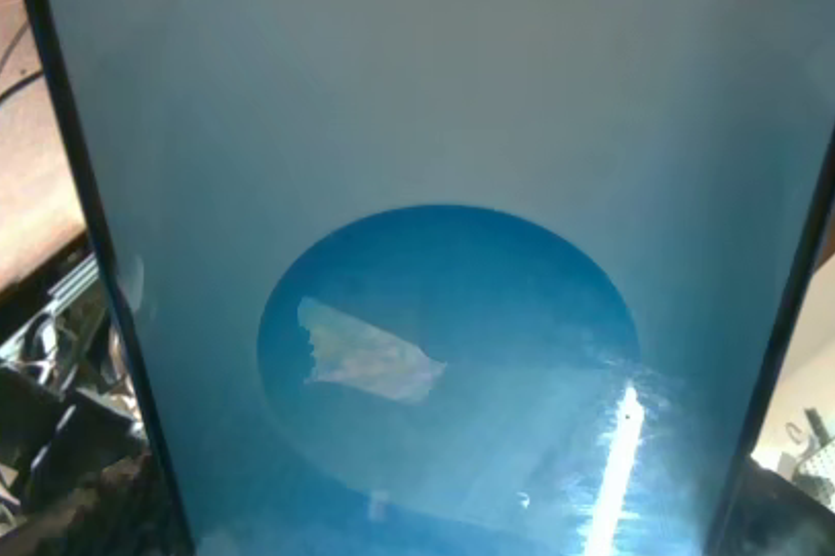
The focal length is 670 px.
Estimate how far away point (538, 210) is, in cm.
7.1
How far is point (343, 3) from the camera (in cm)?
6.2
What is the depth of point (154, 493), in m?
0.08
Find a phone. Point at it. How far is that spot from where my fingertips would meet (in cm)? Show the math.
Where the fingertips would meet: at (455, 487), depth ≈ 9.5 cm
Phone: at (458, 115), depth ≈ 6.7 cm
Forward = object depth − fingertip depth = 6.7 − 9.5 = -2.8 cm
Right of the fingertips ≈ 0.1 cm
Down from the fingertips ≈ -4.7 cm
Straight-line distance = √(forward² + right² + down²) = √((-2.8)² + 0.1² + (-4.7)²) = 5.5 cm
